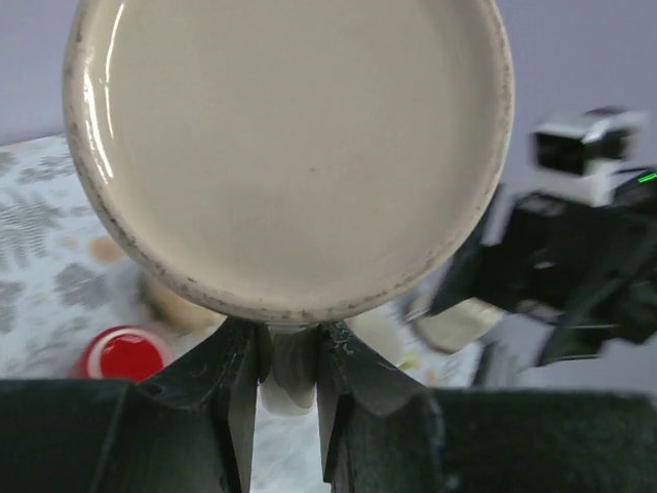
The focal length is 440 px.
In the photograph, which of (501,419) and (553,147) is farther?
(553,147)

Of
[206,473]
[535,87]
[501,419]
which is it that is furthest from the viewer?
[535,87]

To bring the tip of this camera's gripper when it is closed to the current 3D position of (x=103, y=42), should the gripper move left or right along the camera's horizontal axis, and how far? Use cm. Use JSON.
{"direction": "left", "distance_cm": 2.5}

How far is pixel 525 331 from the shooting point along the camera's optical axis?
941 millimetres

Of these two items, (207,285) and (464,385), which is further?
(464,385)

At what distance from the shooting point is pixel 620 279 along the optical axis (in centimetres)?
32.4

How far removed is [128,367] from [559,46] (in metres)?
0.78

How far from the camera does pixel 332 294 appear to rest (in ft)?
0.27

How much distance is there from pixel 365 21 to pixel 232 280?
0.05 metres

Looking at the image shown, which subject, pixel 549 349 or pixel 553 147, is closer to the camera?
pixel 549 349

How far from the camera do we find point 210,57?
0.08m

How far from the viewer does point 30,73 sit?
464 millimetres

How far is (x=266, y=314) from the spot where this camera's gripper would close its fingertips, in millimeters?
70

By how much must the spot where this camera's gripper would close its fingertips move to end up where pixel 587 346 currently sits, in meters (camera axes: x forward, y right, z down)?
(0.180, 0.199, 0.051)

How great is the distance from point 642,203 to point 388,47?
37.1 cm

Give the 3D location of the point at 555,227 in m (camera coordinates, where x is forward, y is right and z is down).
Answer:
(0.346, 0.170, -0.014)

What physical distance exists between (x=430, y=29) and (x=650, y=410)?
73mm

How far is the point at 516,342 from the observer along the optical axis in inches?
37.74

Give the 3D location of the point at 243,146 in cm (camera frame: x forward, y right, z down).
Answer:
(8.0, -1.6, -1.8)

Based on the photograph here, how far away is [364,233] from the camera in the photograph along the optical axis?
0.08 metres

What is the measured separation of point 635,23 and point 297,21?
31.71 inches

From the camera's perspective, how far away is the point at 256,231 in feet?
0.26

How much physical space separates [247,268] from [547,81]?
0.82 metres

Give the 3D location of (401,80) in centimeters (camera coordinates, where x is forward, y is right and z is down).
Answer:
(8.4, 1.3, -3.1)

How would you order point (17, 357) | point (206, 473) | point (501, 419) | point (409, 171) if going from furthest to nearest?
point (17, 357) > point (409, 171) > point (206, 473) > point (501, 419)

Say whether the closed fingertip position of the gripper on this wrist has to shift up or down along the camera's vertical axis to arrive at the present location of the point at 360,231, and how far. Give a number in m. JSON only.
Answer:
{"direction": "up", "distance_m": 0.023}

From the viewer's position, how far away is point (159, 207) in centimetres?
7.8
